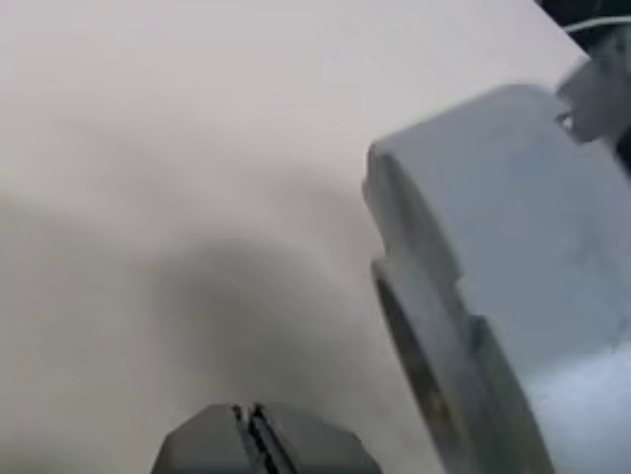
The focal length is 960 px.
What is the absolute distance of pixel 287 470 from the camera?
7.4 cm

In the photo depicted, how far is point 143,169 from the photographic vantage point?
0.725 feet

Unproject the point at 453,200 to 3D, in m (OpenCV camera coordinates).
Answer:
(0.017, -0.004, 0.129)

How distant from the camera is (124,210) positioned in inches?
8.07

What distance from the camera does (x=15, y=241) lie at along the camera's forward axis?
0.17 m

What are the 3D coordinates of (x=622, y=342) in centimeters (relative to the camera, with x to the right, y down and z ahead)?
(3.5, 1.3, 11.4)

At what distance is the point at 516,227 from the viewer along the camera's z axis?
125 mm

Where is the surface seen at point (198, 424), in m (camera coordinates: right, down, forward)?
(-0.011, 0.018, 0.086)

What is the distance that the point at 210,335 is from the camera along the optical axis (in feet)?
0.63

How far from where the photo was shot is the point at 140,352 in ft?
0.57

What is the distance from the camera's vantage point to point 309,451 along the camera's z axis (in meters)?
0.08

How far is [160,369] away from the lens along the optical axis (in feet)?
0.57
